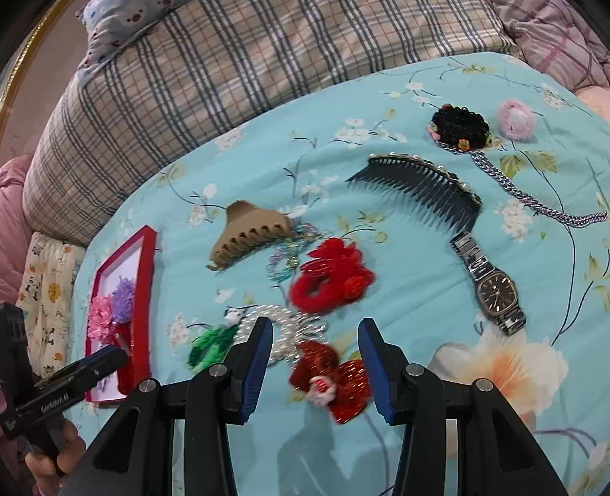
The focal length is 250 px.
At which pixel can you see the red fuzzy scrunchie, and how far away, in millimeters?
(327, 281), 183 millimeters

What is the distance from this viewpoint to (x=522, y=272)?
11.9cm

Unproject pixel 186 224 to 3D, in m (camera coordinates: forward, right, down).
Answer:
(0.353, -0.186, -0.038)

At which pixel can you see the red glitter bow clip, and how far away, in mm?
(335, 379), 137 mm

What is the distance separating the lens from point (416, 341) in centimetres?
13.8

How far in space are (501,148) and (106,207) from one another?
766 mm

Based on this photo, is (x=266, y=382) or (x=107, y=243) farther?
(x=107, y=243)

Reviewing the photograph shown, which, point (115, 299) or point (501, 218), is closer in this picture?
point (501, 218)

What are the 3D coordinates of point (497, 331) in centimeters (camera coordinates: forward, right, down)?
(11.3, 12.1, 5.1)

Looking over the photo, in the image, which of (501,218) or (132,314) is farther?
(132,314)

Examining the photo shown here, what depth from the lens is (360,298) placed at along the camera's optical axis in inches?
6.85

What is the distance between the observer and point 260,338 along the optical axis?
3.86 inches

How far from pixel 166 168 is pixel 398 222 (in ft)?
1.448

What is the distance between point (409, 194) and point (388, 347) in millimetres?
149

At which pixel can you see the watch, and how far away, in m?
[495,293], 0.123 m

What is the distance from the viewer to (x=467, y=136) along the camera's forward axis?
18.8cm

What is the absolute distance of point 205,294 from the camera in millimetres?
269

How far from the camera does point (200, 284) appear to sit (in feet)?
0.924

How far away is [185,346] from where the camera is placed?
0.241 metres

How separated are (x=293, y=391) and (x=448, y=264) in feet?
0.480
